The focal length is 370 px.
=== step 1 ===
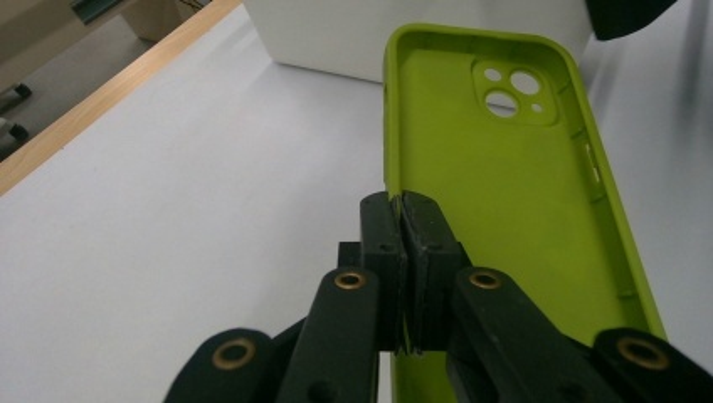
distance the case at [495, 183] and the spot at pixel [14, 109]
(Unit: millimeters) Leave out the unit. 2237
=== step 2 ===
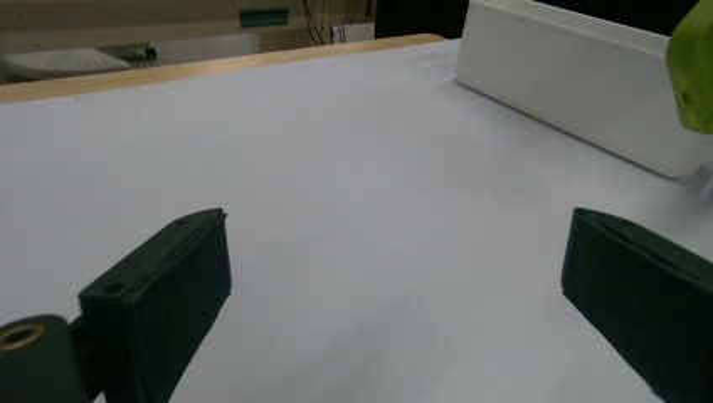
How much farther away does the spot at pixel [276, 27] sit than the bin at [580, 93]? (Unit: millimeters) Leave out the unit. 1172
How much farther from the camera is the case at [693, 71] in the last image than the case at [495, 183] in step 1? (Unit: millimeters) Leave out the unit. 72
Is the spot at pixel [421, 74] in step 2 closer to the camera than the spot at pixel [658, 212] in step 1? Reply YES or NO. NO
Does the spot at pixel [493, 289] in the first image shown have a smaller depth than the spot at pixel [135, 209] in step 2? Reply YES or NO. YES
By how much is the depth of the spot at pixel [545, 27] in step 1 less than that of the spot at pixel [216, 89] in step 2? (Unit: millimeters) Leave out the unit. 162
